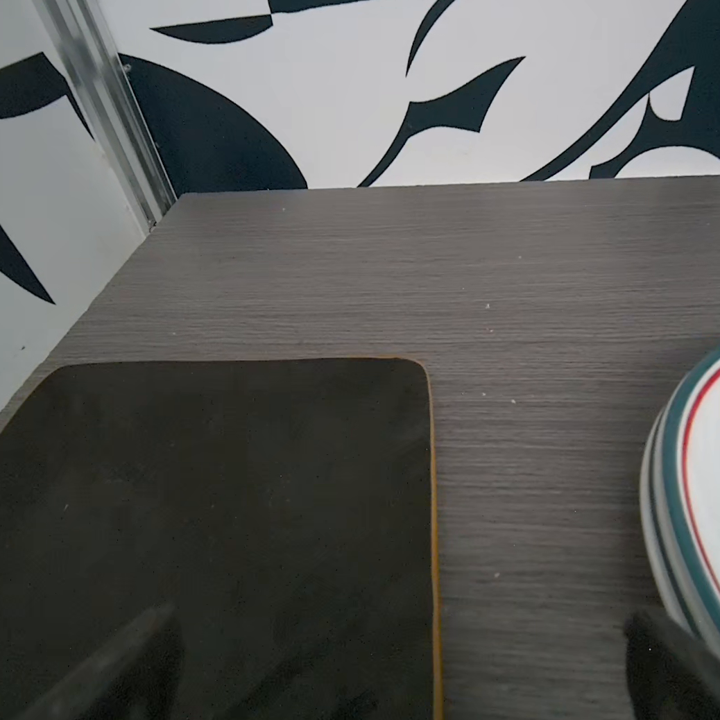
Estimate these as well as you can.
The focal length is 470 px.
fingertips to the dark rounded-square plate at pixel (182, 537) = 12.2 cm
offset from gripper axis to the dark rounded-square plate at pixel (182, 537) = 8.3 cm left, 4.9 cm down
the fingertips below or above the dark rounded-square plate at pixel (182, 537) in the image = below
